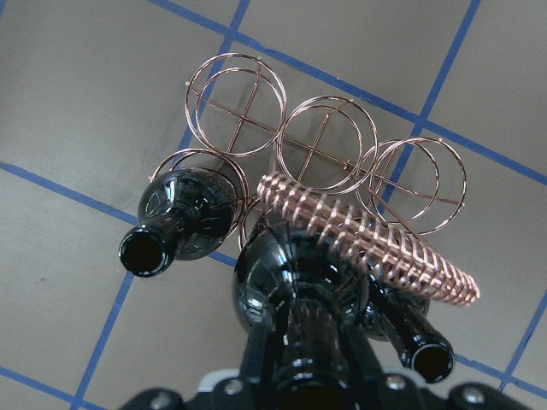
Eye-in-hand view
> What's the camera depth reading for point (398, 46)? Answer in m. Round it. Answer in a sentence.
The camera's distance to point (398, 46) comes out to 0.44 m.
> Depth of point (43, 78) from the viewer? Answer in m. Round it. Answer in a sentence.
Point (43, 78) appears at a camera distance of 0.44 m.
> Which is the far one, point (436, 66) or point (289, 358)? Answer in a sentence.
Comparing point (436, 66) with point (289, 358), the object at greater depth is point (436, 66).
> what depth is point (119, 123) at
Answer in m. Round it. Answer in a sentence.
The distance from the camera to point (119, 123) is 0.45 m.
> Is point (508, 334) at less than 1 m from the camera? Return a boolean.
true
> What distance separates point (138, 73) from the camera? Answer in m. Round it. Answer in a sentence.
Point (138, 73) has a depth from the camera of 0.44 m.
